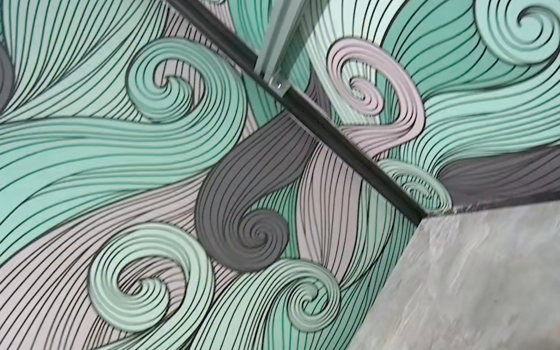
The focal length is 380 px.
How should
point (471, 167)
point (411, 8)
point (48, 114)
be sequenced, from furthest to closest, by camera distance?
point (48, 114)
point (471, 167)
point (411, 8)

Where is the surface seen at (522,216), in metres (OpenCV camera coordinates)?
(0.298, 0.044, 0.407)

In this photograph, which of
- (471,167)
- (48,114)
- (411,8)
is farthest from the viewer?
(48,114)

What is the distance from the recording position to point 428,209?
70.3cm

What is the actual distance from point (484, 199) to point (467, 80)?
206 mm

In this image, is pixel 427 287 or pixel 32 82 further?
pixel 32 82

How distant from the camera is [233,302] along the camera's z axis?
664 mm

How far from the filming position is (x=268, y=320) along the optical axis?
2.198 feet

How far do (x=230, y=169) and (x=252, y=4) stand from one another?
0.241m

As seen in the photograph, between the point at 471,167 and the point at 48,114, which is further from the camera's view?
the point at 48,114

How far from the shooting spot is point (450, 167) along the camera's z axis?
542 millimetres

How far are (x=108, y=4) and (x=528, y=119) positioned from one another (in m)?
0.631

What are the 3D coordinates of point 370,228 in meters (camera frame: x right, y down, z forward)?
(0.182, 0.099, 0.732)

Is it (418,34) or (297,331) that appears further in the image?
(297,331)

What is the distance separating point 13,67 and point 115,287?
1.027 ft

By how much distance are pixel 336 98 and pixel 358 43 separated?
0.475 feet

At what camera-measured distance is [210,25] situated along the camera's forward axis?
693mm

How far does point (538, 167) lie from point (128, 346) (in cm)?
63.7

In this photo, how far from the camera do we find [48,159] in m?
0.646

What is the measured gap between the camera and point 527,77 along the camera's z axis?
0.348 m

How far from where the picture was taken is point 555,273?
1.021ft

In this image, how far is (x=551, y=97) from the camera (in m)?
0.342

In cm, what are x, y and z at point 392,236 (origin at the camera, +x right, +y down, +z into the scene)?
(23.2, 11.6, 73.8)
